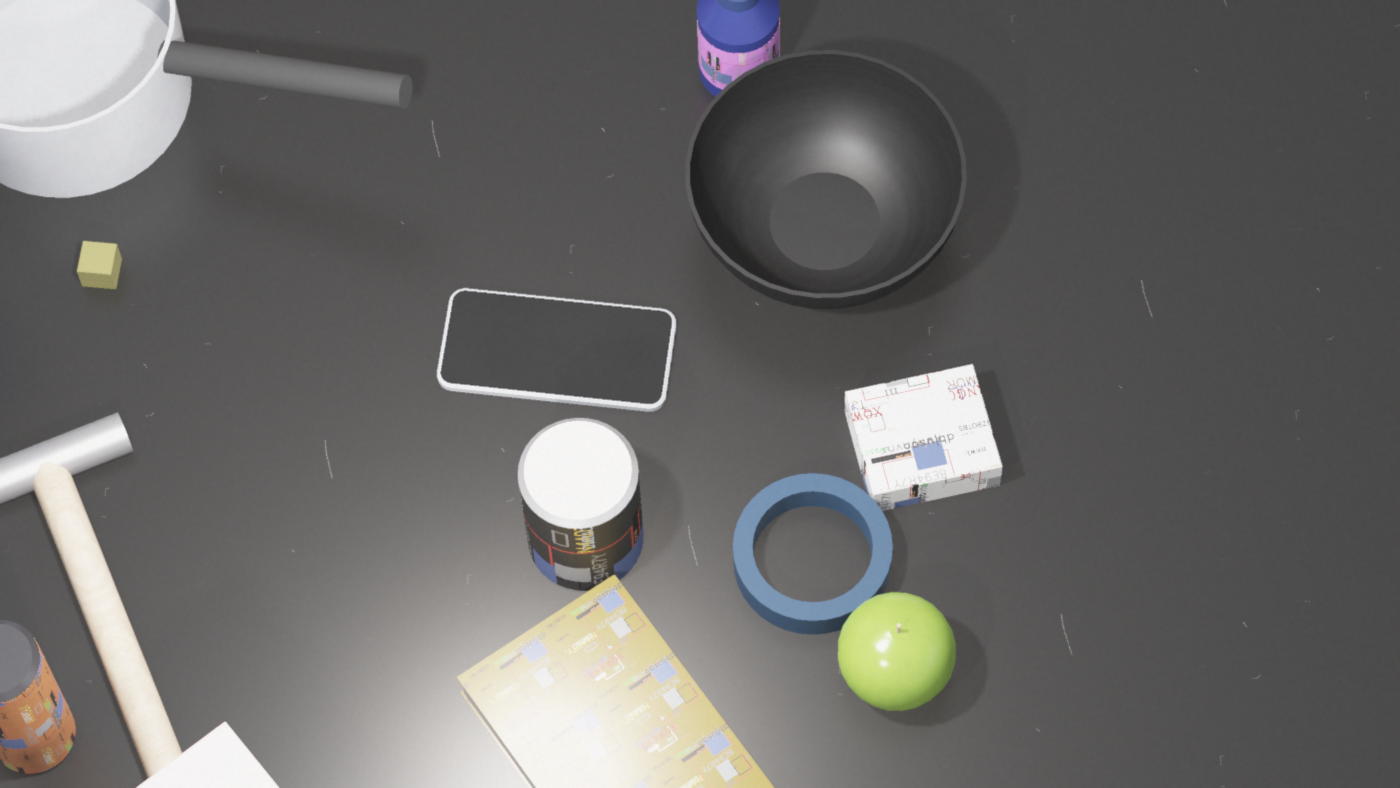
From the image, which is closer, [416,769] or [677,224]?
[416,769]

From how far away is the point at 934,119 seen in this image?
248.8 centimetres

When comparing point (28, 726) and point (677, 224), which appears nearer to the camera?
point (28, 726)

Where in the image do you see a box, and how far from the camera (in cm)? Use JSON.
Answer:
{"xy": [923, 438], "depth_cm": 241.9}

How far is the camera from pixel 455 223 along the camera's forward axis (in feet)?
8.286

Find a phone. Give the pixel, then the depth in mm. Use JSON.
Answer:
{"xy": [557, 350], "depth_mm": 2475}

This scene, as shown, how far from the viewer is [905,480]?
240.7 cm

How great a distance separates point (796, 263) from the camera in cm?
250.4

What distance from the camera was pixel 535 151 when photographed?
2548 mm

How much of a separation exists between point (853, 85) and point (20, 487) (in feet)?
1.980

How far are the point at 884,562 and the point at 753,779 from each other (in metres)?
0.167

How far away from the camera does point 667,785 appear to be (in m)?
2.328

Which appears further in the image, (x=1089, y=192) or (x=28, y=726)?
(x=1089, y=192)

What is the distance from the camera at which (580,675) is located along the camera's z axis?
2.359m

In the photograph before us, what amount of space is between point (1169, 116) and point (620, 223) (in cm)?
37.6

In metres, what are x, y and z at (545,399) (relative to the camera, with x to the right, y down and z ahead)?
(-0.100, 0.004, 2.466)

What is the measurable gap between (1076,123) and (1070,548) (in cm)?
30.9

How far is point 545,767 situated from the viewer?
91.90 inches

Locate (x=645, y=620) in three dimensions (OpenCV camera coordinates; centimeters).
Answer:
(-3.4, 14.2, 237.4)
